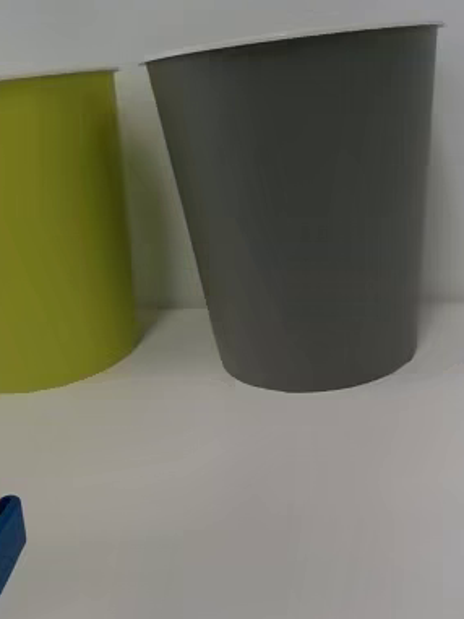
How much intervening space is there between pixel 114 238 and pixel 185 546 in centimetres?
28.0

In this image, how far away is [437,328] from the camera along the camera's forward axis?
0.51 m

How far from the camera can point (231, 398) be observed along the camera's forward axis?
1.462ft

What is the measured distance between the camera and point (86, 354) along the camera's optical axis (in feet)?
1.68

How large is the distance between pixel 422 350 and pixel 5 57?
45.7 centimetres

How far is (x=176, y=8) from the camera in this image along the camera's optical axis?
1.767 ft

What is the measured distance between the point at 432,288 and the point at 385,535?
0.32m

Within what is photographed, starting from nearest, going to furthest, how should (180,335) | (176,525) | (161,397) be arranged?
(176,525), (161,397), (180,335)

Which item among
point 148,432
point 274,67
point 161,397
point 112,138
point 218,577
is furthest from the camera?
point 112,138

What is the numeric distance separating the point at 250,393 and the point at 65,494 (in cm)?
14.5

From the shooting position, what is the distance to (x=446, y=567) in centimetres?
27.1

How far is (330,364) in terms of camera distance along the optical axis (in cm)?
42.9

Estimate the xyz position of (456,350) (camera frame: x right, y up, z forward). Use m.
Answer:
(0.168, -0.031, 0.468)

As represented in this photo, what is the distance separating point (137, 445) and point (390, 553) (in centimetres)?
17.9

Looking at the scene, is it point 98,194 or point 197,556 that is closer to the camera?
point 197,556

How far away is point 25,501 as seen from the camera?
0.36 metres

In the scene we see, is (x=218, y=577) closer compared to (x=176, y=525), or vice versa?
(x=218, y=577)

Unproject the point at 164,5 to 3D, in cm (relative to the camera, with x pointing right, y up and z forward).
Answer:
(-5.6, 25.5, 54.0)

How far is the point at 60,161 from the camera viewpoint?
45.7 centimetres

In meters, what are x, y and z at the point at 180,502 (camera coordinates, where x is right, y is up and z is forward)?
(-0.027, -0.104, 0.342)

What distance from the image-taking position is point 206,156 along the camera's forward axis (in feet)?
1.29

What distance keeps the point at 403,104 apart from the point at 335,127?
0.153 feet

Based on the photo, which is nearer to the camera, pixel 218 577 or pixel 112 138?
pixel 218 577
